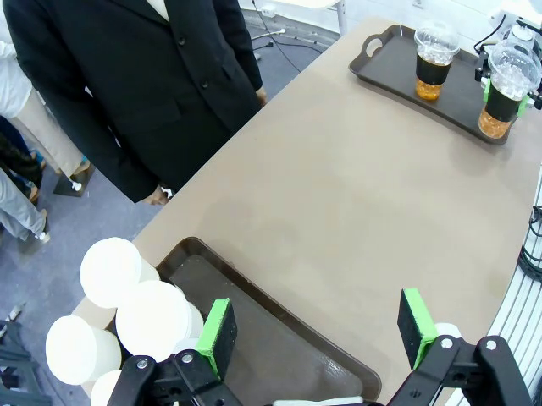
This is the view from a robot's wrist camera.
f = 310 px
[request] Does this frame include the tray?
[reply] Yes
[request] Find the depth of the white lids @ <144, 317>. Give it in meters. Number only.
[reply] 0.298
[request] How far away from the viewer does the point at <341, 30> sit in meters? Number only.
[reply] 1.178
